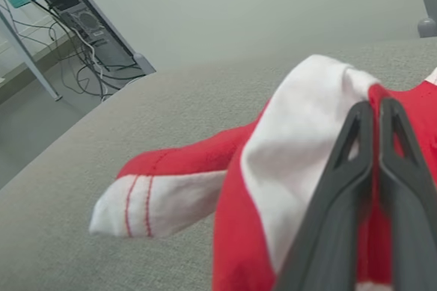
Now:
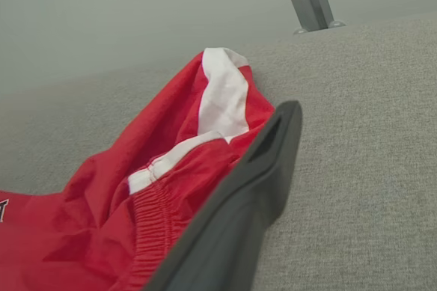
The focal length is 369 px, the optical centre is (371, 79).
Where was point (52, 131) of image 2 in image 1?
[191, 130]
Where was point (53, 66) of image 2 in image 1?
[199, 39]
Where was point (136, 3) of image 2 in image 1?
out of view
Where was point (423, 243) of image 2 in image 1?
out of view
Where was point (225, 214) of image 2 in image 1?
on the gripper
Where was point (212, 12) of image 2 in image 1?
out of view
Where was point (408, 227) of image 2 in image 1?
out of view
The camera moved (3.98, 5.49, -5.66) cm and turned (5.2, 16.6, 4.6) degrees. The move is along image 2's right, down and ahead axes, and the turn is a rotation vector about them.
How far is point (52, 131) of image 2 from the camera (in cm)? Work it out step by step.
Match in image 1: (191, 130)
Lens distortion: too large to triangulate
Depth ≈ 38.2 cm
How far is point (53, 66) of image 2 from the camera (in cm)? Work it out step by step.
Match in image 1: (199, 39)
Lens distortion: too large to triangulate
Depth ≈ 89.7 cm
